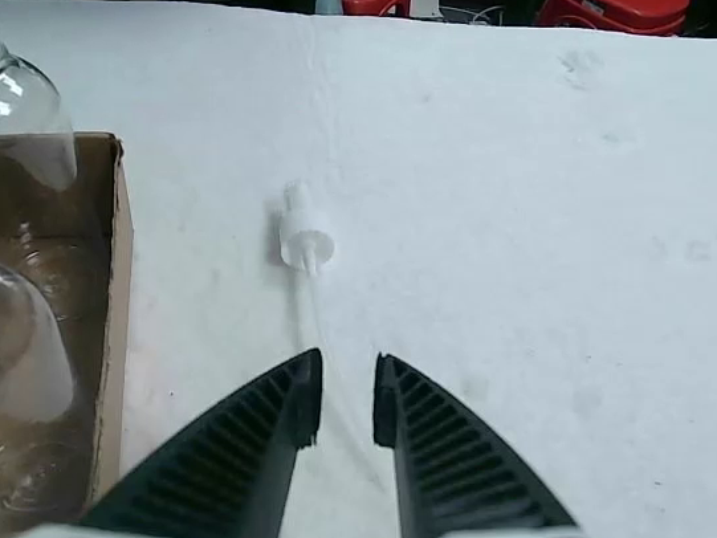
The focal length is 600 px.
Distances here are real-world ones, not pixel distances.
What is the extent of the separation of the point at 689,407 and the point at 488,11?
2.210 m

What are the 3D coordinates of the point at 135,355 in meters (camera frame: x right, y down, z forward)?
(-0.091, 0.036, 0.244)

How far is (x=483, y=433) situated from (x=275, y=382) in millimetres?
44

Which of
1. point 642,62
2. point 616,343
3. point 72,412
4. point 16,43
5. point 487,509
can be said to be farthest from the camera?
point 642,62

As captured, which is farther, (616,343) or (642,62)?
(642,62)

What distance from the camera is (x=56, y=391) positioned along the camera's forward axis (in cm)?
20.7

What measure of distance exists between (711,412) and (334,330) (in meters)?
0.170

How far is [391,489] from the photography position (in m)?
0.223

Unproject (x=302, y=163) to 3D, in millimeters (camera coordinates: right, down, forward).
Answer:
(-31, -59, 334)

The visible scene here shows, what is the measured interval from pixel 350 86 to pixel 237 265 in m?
0.167

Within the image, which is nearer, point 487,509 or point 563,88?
point 487,509

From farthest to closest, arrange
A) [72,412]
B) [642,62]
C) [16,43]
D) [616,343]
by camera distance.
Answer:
[642,62], [16,43], [616,343], [72,412]

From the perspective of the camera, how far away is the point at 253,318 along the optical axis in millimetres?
262

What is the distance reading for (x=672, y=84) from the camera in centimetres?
44.6

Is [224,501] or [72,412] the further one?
[72,412]

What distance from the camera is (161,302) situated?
261 millimetres

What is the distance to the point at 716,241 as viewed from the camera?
338 millimetres

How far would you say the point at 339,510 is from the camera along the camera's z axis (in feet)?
0.706

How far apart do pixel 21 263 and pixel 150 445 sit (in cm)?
10.5

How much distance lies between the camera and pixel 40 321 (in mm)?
186

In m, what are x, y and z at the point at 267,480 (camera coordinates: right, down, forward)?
(-0.015, 0.036, 0.100)

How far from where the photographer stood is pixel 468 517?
0.283ft

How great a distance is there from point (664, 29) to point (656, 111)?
143.2 centimetres
